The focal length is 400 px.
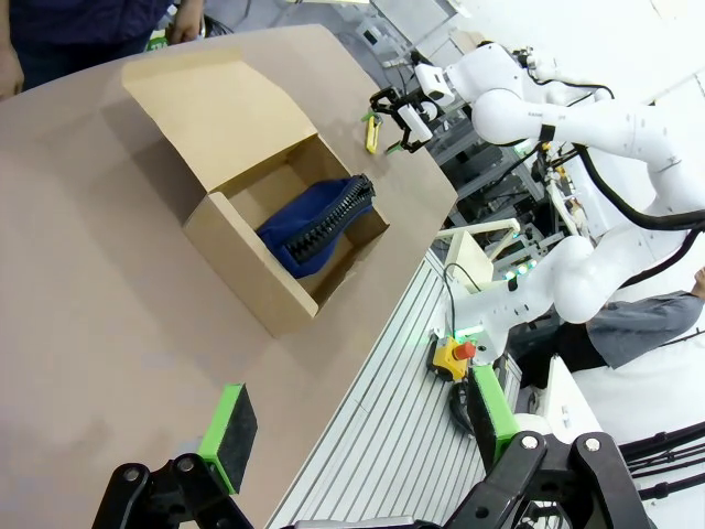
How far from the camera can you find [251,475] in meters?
0.400

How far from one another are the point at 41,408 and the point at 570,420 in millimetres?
1329

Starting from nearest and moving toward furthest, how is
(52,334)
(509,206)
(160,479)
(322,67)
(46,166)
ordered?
(160,479)
(52,334)
(46,166)
(322,67)
(509,206)

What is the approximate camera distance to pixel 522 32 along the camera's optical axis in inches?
122.19

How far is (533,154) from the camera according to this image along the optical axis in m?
2.437

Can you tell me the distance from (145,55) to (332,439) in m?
0.705

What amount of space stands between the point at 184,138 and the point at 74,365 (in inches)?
10.66

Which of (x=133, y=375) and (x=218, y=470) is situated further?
(x=133, y=375)

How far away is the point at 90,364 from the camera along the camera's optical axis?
329 millimetres

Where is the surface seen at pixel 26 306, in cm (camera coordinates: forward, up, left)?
(29.8, -3.6, 32.2)

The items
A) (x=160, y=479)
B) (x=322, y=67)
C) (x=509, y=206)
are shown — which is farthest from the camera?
(x=509, y=206)

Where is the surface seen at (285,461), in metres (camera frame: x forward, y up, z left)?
(0.436, -0.227, 0.082)

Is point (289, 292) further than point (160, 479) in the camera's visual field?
Yes

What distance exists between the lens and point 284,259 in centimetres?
43.1

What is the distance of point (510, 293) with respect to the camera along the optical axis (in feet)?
2.902

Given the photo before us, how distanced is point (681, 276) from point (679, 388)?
87.2cm

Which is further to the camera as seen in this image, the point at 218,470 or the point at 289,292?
the point at 289,292

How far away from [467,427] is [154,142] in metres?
0.855

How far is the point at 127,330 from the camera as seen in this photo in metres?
0.370

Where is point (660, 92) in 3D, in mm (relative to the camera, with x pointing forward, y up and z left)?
(2650, 1655, -2836)

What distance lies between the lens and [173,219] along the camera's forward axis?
456mm

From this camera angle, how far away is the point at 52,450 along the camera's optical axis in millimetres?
267

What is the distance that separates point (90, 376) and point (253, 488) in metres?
0.215
